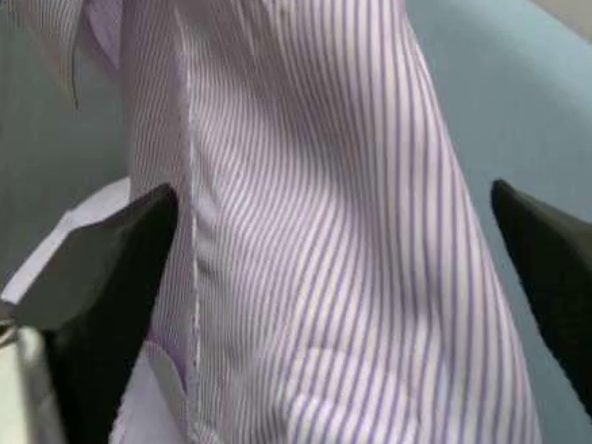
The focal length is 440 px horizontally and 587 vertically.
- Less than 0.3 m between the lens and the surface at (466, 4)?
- Nope
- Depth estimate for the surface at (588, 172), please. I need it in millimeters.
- 523 mm
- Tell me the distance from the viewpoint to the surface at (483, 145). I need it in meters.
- 0.650 m
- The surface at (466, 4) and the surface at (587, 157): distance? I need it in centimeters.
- 25.3 cm
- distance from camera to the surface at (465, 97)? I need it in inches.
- 26.4 in
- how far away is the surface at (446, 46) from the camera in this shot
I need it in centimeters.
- 69.7 cm
